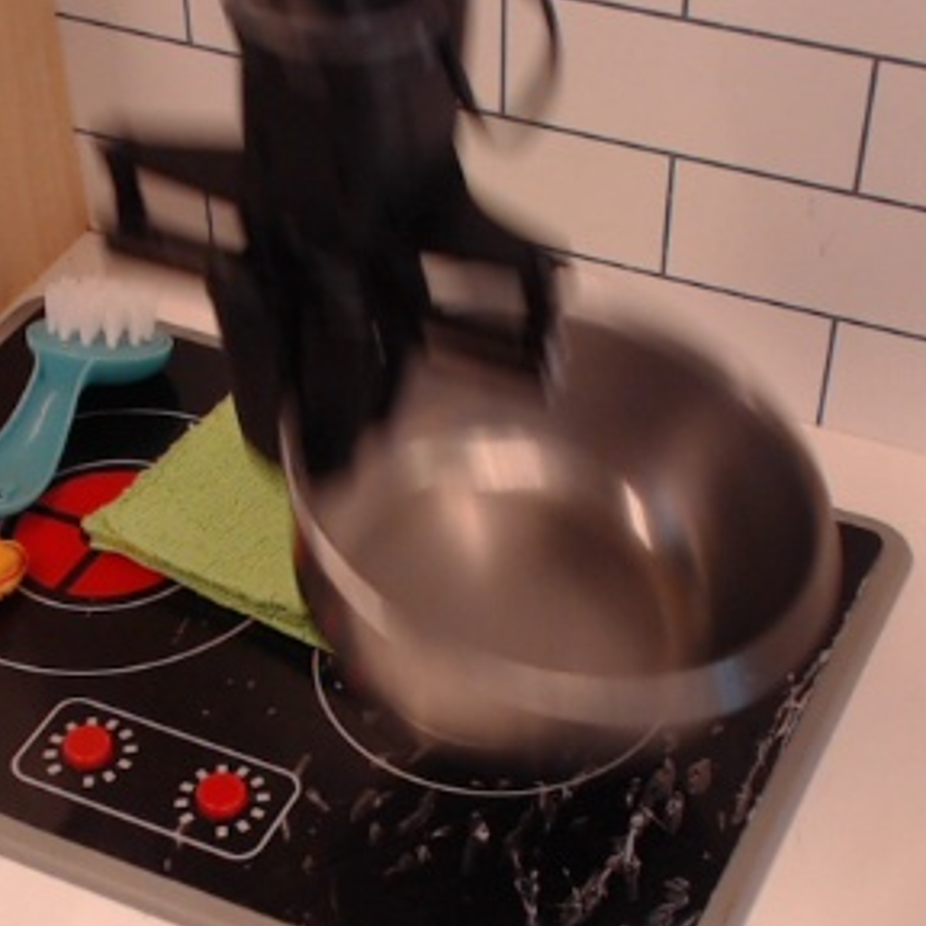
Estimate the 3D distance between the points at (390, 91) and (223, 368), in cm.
7.3
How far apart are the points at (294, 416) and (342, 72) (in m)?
0.097
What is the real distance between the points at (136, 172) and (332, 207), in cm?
4.7
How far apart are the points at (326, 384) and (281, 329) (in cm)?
1.9
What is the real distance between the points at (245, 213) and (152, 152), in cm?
2.8
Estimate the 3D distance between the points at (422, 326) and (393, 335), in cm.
0.7
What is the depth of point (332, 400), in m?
0.404
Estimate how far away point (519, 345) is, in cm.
39.0
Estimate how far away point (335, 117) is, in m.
0.362
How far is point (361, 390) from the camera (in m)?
0.399
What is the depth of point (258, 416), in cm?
41.7
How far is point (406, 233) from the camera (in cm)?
38.5
